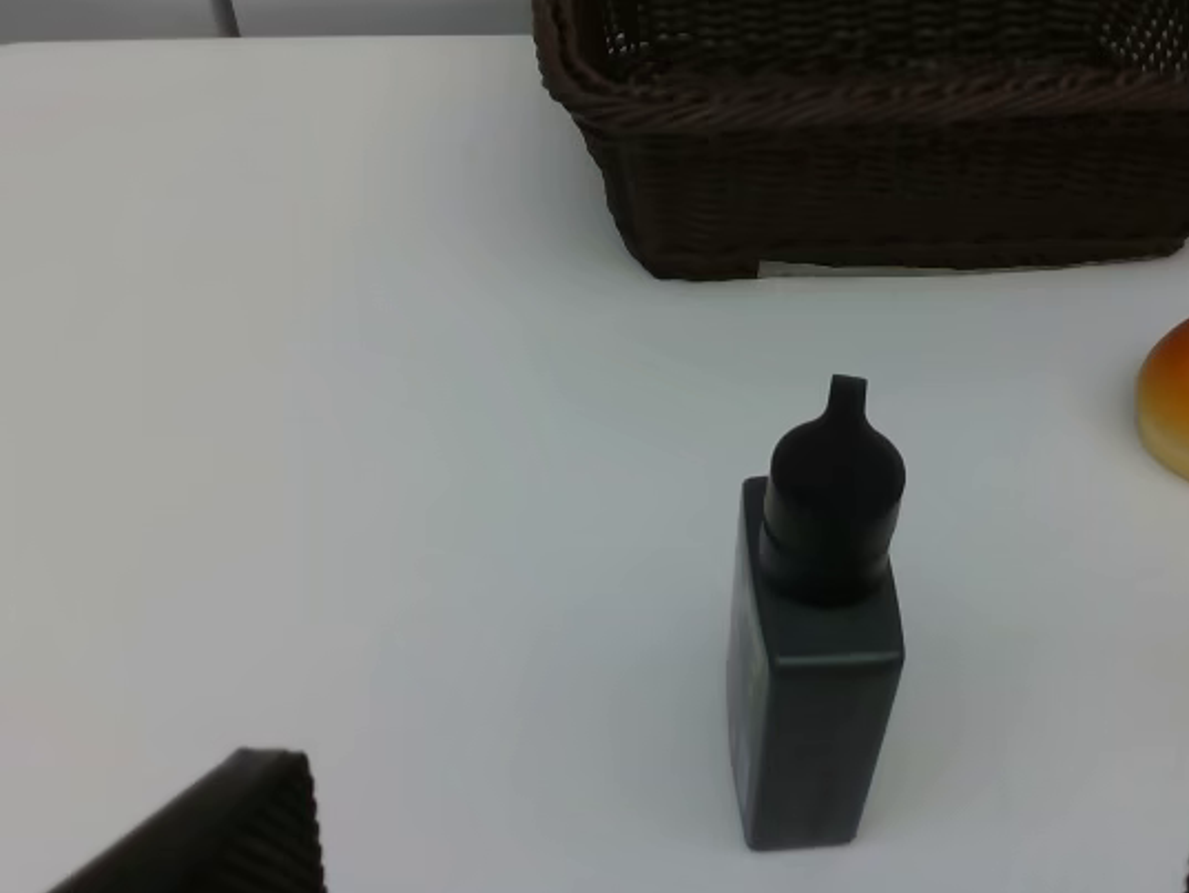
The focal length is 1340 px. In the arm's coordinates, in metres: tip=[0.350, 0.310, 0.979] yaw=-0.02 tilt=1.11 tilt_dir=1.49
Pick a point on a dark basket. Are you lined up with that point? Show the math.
Dark basket: pixel (838, 91)
Spot straight below the gripper: below the image
Error right in the image ~ 0.057 m
Error up in the image ~ 0.329 m
Image right, in the arm's axes = (cos(yaw), sin(yaw)) = (cos(-0.02), sin(-0.02)) = (1.000, -0.020)
Image up, in the arm's axes = (-sin(yaw), cos(yaw)) = (0.020, 1.000)
Move = error right * image right + error up * image up = 0.057 * (1.000, -0.020) + 0.329 * (0.020, 1.000) = (0.064, 0.328) m
New position = tip + move = (0.350, 0.310) + (0.064, 0.328) = (0.414, 0.638) m
Length of the move = sqrt(0.064**2 + 0.328**2) = 0.334 m
Lined up (within 0.02 m)? 0.334 >= 0.02, so no
